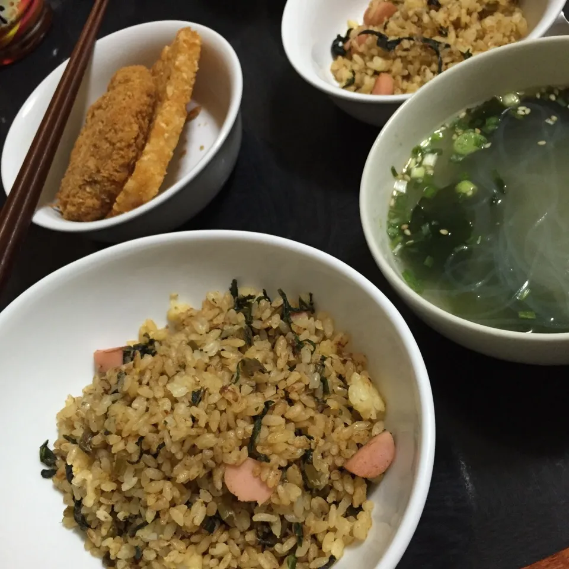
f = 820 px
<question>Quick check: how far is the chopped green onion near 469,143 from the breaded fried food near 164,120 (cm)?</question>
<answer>Roughly 12.6 centimetres in a straight line.</answer>
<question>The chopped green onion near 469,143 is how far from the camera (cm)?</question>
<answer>Looks like 31.7 centimetres.</answer>
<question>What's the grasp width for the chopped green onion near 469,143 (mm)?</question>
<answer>9 millimetres</answer>
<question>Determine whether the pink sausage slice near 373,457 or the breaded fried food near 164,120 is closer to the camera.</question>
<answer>The pink sausage slice is nearer the lens.</answer>
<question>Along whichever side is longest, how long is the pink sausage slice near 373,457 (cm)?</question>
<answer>It's about 1.7 centimetres long.</answer>
